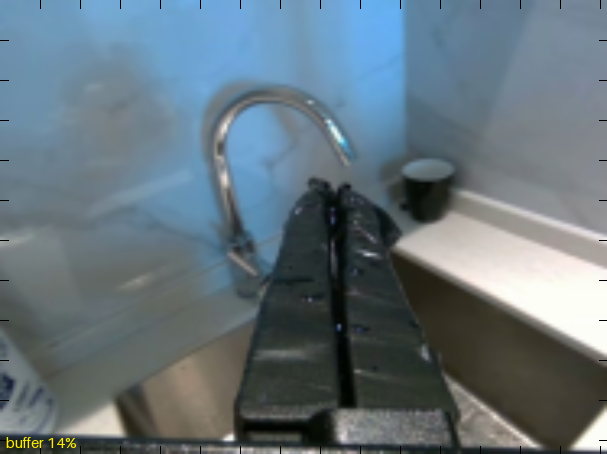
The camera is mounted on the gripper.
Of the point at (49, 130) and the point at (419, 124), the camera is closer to the point at (49, 130).
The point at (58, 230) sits 54.3 cm from the camera.
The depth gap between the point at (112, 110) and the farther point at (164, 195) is 8.0 cm.
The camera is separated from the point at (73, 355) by 59.0 cm.
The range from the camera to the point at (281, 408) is 6.7 cm.
